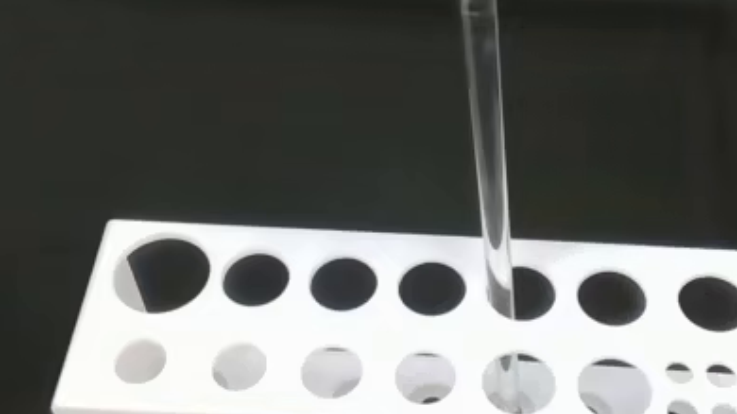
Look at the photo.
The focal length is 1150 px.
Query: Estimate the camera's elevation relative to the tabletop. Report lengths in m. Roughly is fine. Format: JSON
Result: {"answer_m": 0.40}
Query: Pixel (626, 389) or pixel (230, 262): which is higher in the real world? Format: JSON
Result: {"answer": "pixel (230, 262)"}
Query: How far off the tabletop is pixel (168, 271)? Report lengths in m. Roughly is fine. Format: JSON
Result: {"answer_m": 0.08}
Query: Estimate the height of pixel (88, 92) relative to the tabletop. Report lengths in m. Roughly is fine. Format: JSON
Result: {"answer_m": 0.00}
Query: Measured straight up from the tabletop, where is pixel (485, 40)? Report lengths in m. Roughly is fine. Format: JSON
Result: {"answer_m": 0.21}
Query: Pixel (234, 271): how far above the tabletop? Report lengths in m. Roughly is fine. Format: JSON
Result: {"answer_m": 0.08}
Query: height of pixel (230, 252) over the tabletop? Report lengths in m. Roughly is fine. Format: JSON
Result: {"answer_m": 0.09}
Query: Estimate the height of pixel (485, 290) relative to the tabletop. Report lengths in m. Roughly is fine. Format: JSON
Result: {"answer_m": 0.09}
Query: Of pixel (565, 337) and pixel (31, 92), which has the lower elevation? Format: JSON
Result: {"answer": "pixel (31, 92)"}
